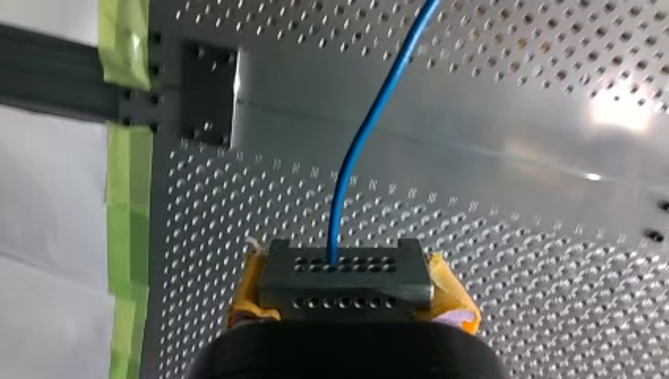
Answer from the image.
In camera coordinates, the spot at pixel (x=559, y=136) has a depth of 17 inches.
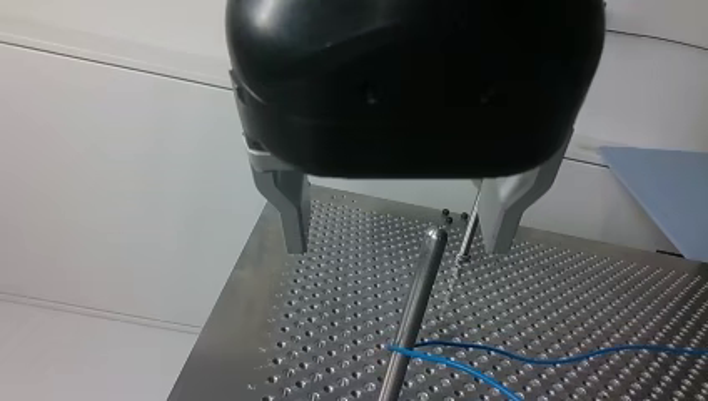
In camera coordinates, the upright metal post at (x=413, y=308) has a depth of 11 inches.
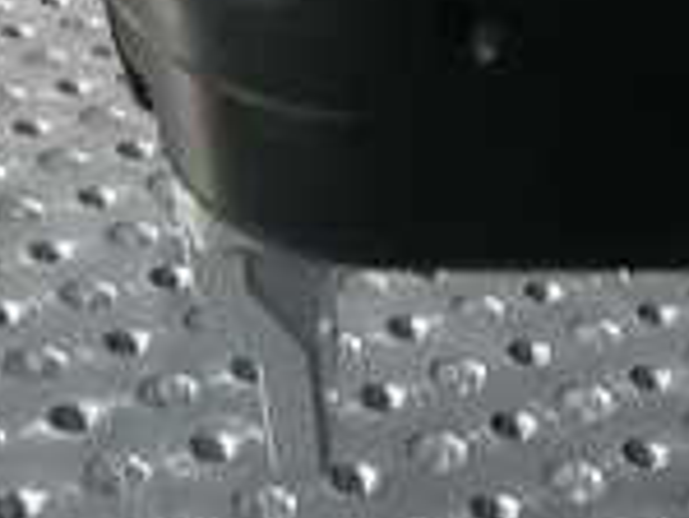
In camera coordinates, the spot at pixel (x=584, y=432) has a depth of 8 inches.
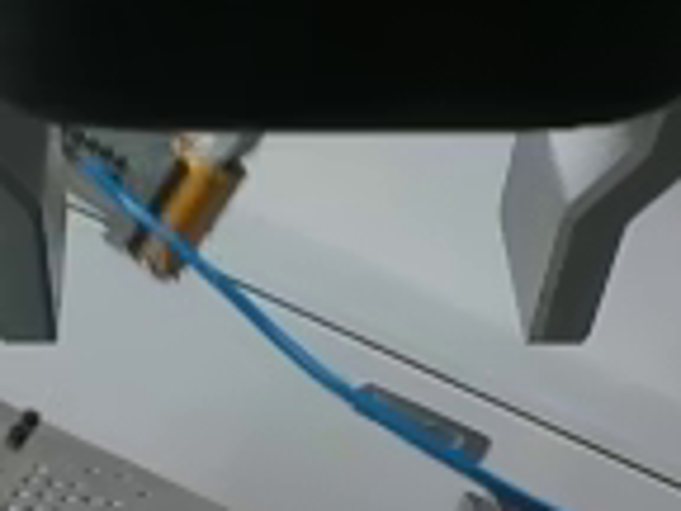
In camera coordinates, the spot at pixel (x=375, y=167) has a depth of 57 inches.
